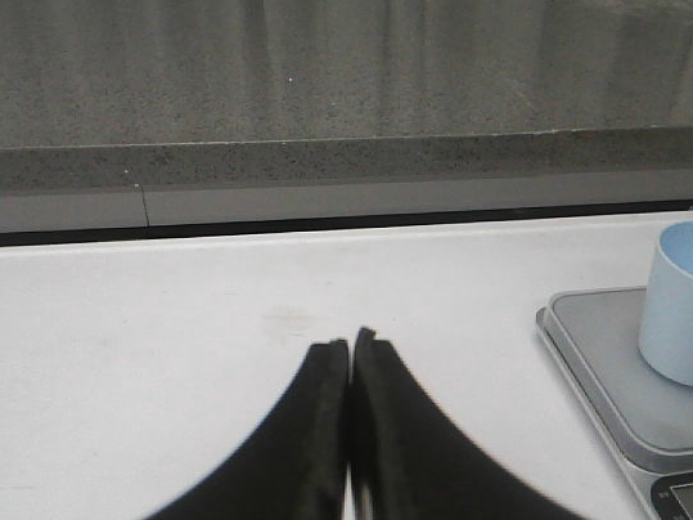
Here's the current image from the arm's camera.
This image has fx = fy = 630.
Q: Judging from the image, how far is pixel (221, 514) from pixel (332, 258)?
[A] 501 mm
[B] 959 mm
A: [A] 501 mm
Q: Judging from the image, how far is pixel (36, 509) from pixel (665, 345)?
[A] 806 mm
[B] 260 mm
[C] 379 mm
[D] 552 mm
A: [C] 379 mm
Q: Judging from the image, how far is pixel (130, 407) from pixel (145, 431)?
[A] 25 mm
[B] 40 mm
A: [A] 25 mm
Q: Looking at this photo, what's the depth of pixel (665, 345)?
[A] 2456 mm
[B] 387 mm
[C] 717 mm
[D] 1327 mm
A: [B] 387 mm
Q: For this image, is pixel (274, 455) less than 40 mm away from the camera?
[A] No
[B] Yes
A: [A] No
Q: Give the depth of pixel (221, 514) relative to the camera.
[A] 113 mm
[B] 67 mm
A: [B] 67 mm
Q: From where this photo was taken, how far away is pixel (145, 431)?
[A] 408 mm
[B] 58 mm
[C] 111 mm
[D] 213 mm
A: [A] 408 mm
